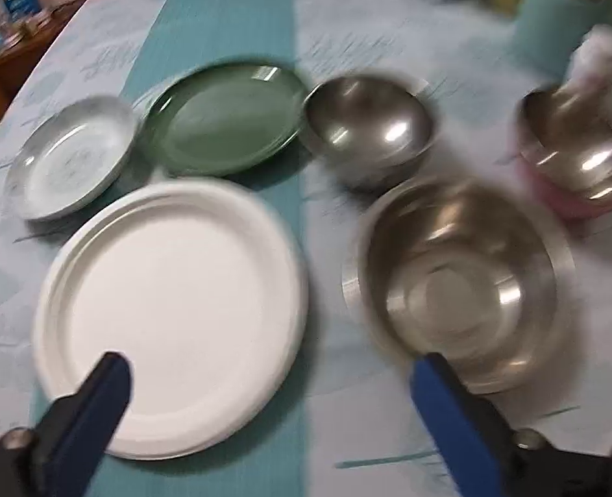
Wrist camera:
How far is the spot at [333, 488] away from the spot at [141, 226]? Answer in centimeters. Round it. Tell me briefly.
Roughly 26cm.
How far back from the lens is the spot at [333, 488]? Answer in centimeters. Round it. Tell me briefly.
It's roughly 22cm from the lens.
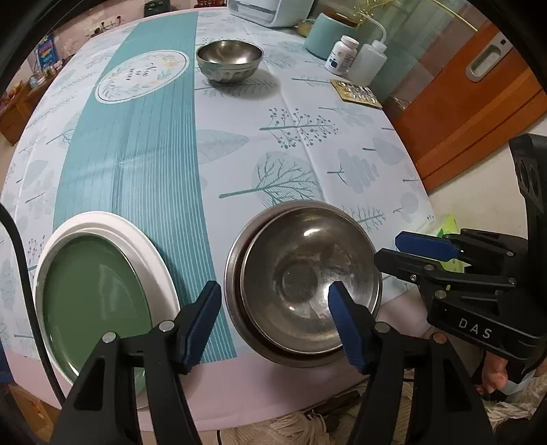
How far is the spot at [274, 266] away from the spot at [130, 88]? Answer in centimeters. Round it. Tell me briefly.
Roughly 39cm.
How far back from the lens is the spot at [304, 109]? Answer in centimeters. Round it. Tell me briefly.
It's roughly 30cm from the lens.
